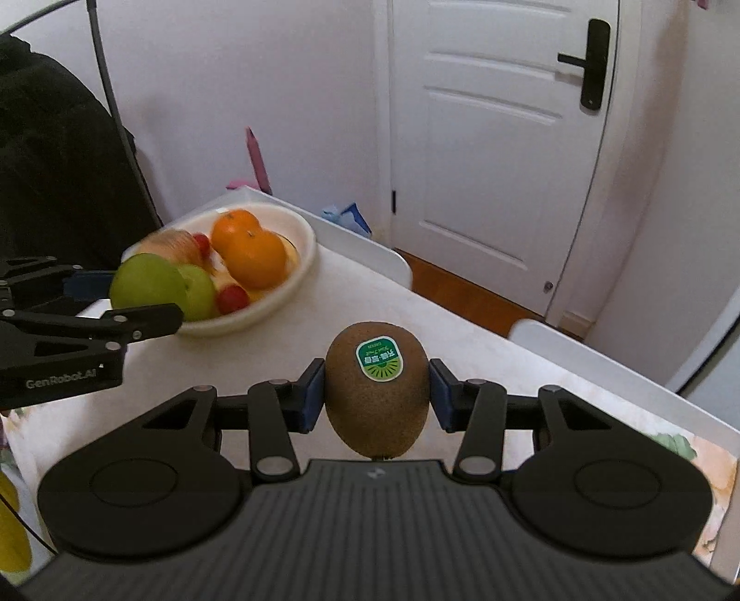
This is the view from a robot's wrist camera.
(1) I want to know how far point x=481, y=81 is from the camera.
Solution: 36.2 in
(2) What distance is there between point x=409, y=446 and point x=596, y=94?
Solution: 40.0 in
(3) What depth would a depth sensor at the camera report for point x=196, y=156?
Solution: 30.5 in
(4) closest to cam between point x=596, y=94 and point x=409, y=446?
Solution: point x=409, y=446
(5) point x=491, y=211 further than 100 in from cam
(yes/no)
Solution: no
